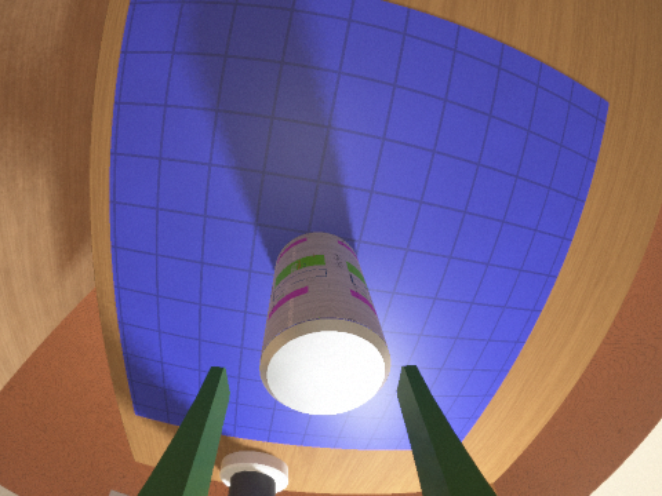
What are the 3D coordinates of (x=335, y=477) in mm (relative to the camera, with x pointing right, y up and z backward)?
(12, -317, -399)

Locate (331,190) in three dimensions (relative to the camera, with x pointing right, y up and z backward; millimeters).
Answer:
(1, 42, -248)

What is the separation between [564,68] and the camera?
0.220 metres

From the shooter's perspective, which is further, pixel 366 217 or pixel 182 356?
pixel 182 356

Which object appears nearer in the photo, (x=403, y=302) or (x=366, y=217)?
(x=366, y=217)

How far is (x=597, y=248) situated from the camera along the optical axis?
29.1 cm

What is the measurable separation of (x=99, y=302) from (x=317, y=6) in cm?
31.5

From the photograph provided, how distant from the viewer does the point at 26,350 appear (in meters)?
0.460

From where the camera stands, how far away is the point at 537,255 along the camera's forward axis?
0.932 feet

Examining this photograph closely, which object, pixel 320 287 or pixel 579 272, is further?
pixel 579 272

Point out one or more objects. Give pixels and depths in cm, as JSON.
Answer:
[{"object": "can", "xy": [322, 329], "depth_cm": 14.8}]

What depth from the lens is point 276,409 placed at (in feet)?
1.088

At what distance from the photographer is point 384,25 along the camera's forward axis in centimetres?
20.4

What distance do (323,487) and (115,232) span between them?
43.1 cm

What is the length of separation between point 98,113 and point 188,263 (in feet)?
0.475

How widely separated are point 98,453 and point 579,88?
2.733 metres

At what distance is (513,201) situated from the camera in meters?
0.262

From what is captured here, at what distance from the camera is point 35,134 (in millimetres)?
418
